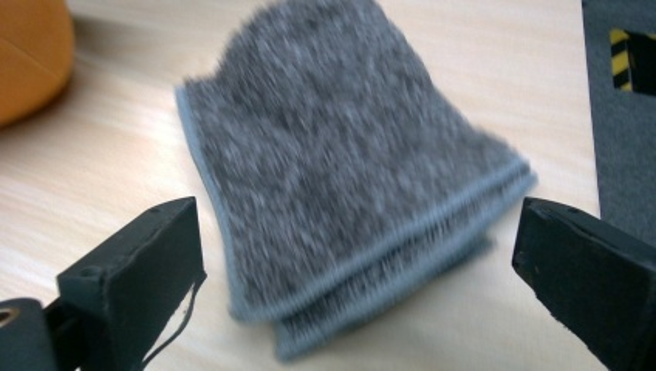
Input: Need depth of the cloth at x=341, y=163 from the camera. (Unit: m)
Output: 0.131 metres.
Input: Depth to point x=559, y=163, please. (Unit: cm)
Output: 16.4 centimetres.
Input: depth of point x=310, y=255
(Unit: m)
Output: 0.121 metres.
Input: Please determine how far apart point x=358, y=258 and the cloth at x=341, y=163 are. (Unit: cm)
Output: 3.8 centimetres.
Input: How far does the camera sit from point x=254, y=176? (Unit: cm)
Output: 14.8 centimetres.
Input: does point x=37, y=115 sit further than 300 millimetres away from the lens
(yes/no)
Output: No.
